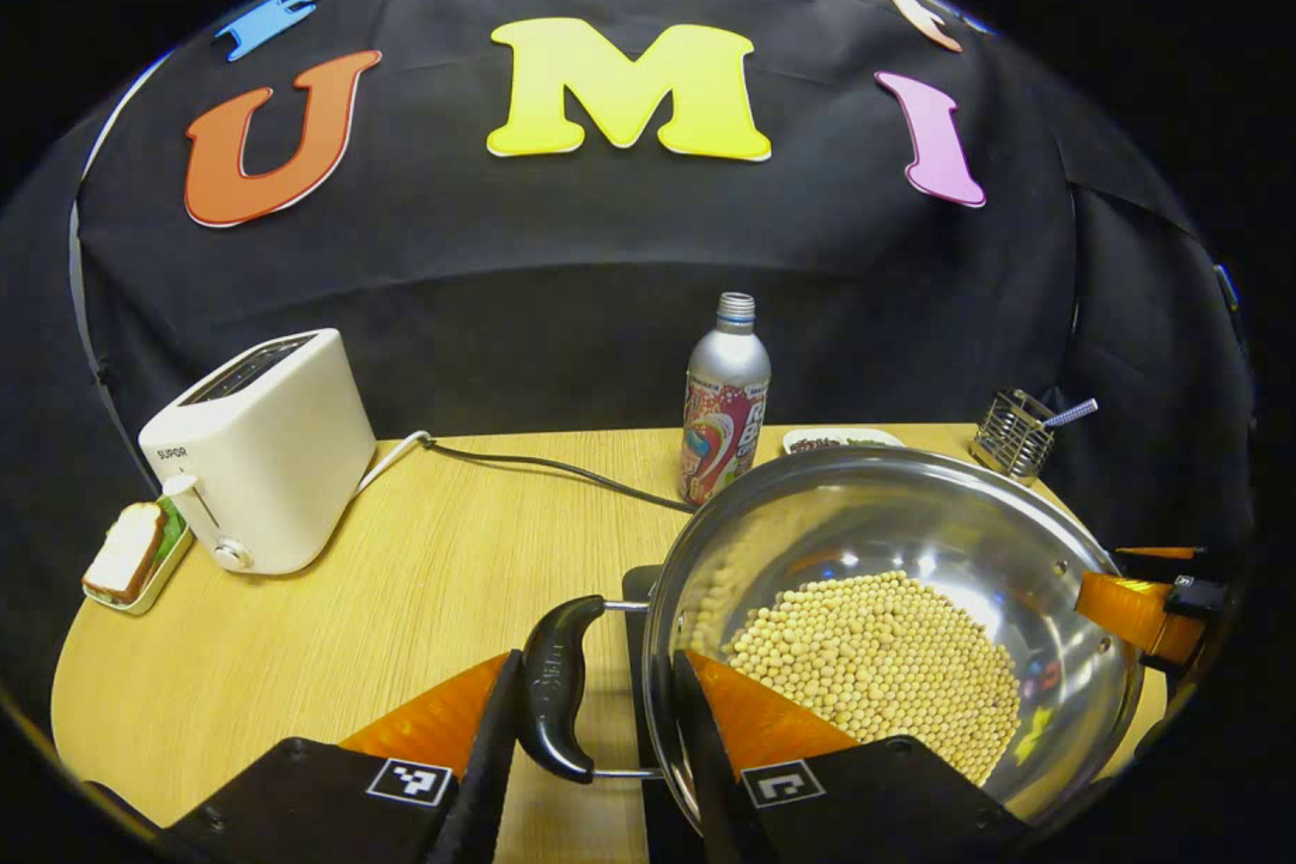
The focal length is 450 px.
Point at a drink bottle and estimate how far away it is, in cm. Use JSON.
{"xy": [726, 401], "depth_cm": 30.0}
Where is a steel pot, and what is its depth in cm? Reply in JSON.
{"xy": [912, 522], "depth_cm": 22.6}
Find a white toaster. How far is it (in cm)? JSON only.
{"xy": [263, 449], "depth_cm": 24.3}
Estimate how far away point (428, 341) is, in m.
0.50
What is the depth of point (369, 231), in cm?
39.8
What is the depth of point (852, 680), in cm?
17.4
